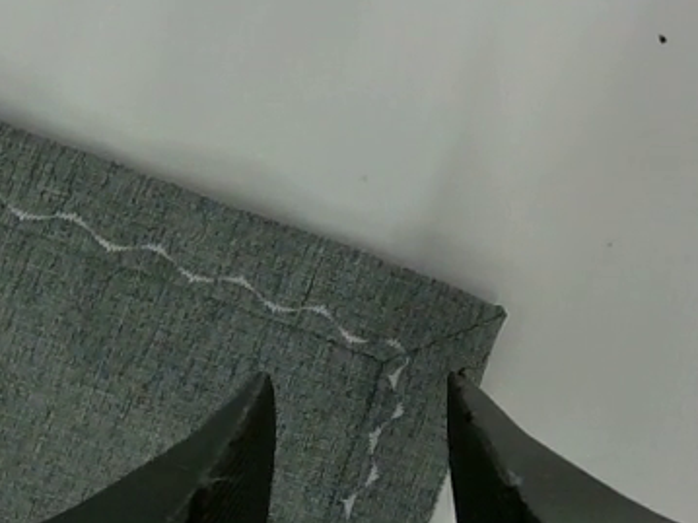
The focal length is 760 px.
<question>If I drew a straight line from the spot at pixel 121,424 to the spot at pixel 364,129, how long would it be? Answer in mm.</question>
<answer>105 mm.</answer>
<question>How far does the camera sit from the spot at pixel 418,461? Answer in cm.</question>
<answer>21.4 cm.</answer>
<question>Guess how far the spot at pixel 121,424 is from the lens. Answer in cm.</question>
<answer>20.6 cm.</answer>
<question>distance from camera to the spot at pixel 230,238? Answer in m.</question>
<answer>0.207 m.</answer>
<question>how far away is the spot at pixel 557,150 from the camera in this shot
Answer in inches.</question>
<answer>8.7 in.</answer>
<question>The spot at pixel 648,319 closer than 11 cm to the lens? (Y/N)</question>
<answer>N.</answer>
